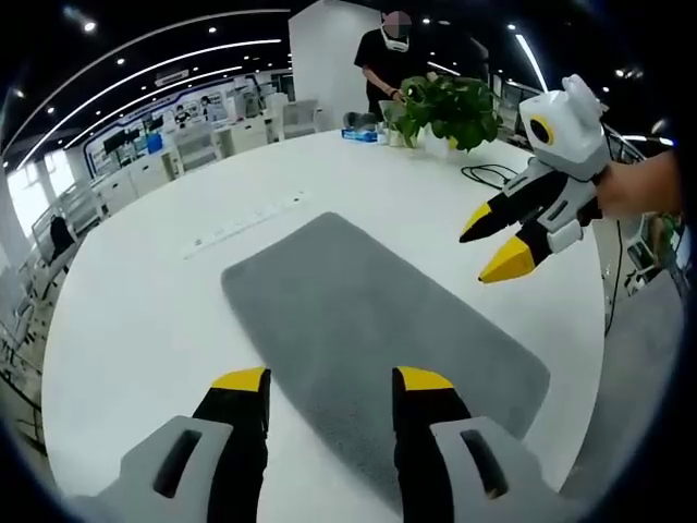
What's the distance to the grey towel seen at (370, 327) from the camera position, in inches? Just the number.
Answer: 8.7
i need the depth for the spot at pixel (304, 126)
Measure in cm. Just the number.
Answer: 249.2
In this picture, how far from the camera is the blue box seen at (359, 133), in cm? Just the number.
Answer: 80.0
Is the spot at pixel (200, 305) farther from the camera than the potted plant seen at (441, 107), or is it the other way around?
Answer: potted plant seen at (441, 107)
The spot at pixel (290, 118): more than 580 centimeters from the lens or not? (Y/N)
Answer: N.
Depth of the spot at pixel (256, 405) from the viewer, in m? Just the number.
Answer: 0.070
